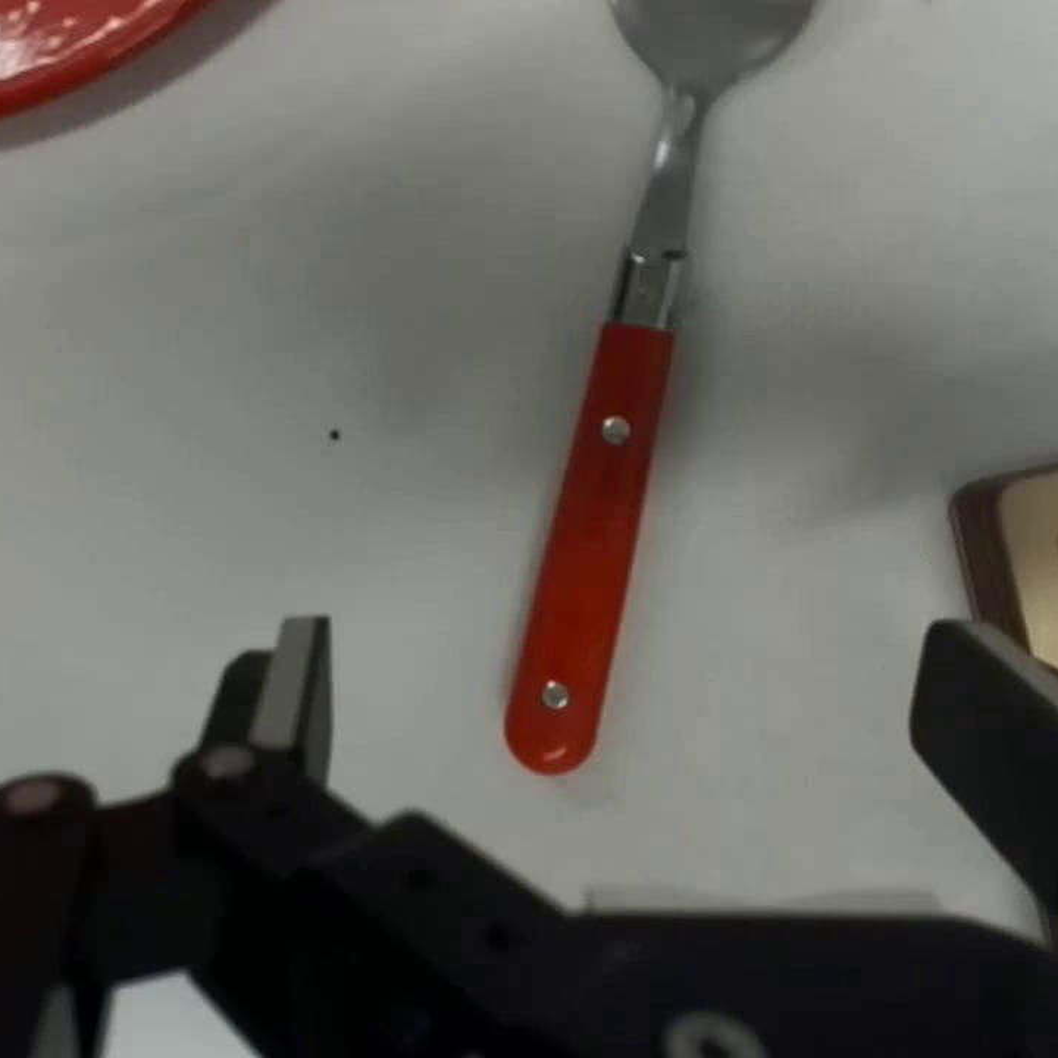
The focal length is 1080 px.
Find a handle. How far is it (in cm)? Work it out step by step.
Pixel: (554, 707)
Opposite edges: (541, 772), (635, 327)
Apparent size = sqrt((635 - 541)^2 + (772 - 327)^2) = 455 px
Actual size ≈ 8.9 cm
Distance = focal length * actual size / apparent size = 1080 * 8.9 / 455 = 21.1 cm
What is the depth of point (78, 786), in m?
0.113
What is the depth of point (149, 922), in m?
0.114
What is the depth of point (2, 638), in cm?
24.2
